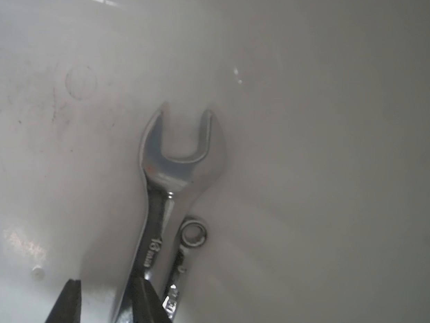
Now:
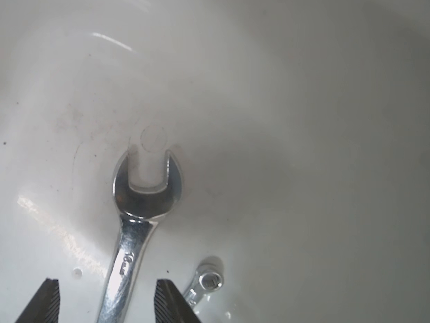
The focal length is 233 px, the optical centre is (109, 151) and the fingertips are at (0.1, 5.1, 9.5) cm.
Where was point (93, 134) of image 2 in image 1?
[11, 97]
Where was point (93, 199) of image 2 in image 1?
[32, 176]
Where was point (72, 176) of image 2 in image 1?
out of view
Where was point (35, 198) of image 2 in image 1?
out of view
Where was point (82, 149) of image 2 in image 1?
[2, 119]
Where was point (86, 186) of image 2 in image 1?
[17, 162]
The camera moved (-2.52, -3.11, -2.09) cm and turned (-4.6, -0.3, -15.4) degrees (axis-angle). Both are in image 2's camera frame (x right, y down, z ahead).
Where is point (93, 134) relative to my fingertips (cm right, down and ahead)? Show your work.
Same point in image 1: (11, 97)
Lens distortion: small
With the camera's turn undone = (11, 97) rotated by (4.6, 0.3, 15.4) degrees = (31, 52)
Disparity in y = 52 - 134 = -82 px
Pixels from centre = 52 - 151 = -99 px
Depth = (focal length * move down - pixels from centre * move ahead) / disparity = (233 * (-3.11) - (-99) * (-2.09)) / (-82) = (-724.63 - 206.91) / (-82) = -931.54 / (-82) = 11.4 cm
Right of the camera = (x - centre x) * depth / focal length = (93 - 109) * 11.4 / 233 = -0.8 cm
Down from the camera = (y - centre y) * depth / focal length = (134 - 151) * 11.4 / 233 = -0.8 cm
From the fingertips = (right, down, depth) - fingertips = (-0.8, -0.8, 11.4) - (0.1, 5.1, 9.5) = (-0.9, -5.9, 1.9) cm
Would closing now pinch that exact spot? no
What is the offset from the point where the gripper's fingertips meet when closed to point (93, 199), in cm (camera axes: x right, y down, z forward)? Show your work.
Same point in image 1: (32, 176)
Lens distortion: small
With the camera's turn undone = (32, 176) rotated by (4.6, 0.3, 15.4) degrees = (32, 136)
Disparity in y = 136 - 199 = -63 px
Pixels from centre = 136 - 151 = -15 px
Depth = (focal length * move down - pixels from centre * move ahead) / disparity = (233 * (-3.11) - (-15) * (-2.09)) / (-63) = (-724.63 - 31.35) / (-63) = -755.98 / (-63) = 12.0 cm
Right of the camera ~ -0.8 cm
Down from the camera ~ 2.3 cm
From the fingertips = (right, down, depth) - fingertips = (-0.8, 2.3, 12.0) - (0.1, 5.1, 9.5) = (-0.9, -2.8, 2.5) cm
Would closing now pinch that exact spot? no
